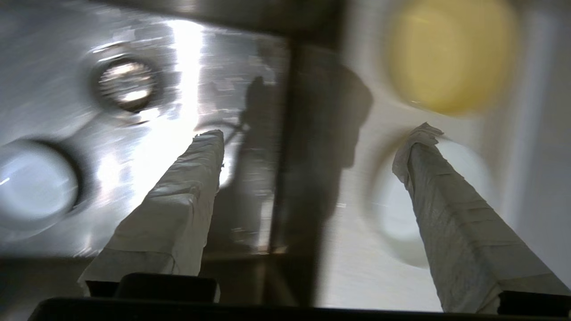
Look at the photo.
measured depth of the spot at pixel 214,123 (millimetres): 476
